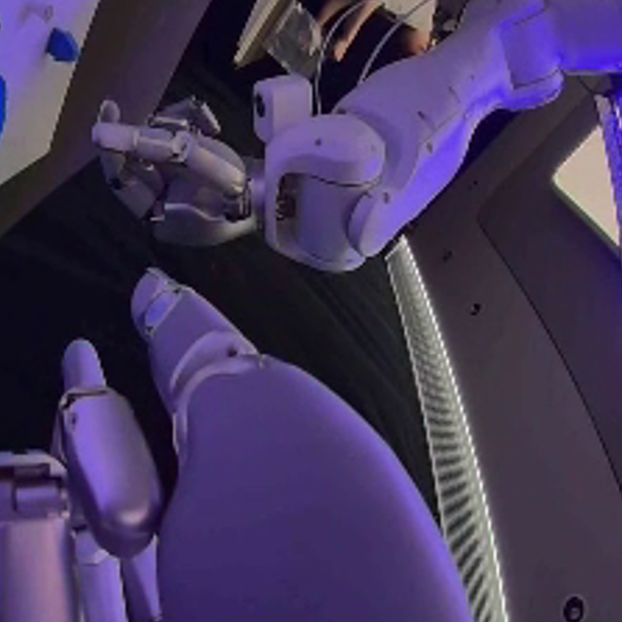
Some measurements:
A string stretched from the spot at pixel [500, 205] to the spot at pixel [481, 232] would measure 0.23 metres.
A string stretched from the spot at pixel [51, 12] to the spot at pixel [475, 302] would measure 2.39 metres.
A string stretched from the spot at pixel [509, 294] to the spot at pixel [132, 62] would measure 2.15 metres.
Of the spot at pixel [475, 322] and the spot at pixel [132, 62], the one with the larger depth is the spot at pixel [475, 322].
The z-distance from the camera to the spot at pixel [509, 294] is 2.11 metres.
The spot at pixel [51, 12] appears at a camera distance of 0.19 metres.
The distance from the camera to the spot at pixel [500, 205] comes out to 2.58 metres.
